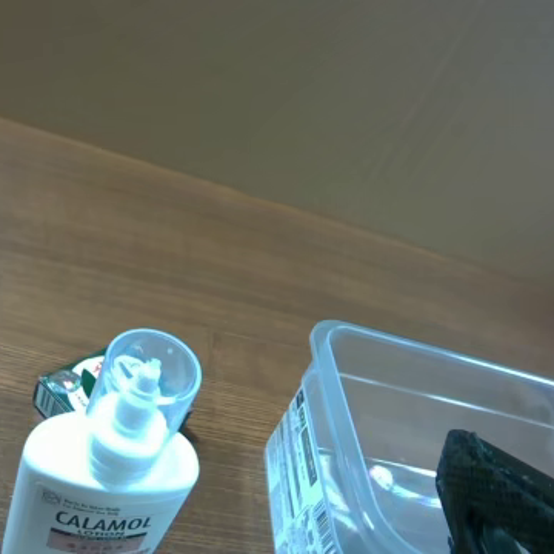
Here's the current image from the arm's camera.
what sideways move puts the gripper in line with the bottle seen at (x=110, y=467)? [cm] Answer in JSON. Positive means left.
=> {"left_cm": 2.8}
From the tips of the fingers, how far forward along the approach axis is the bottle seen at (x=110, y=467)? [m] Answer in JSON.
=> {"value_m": 0.041}
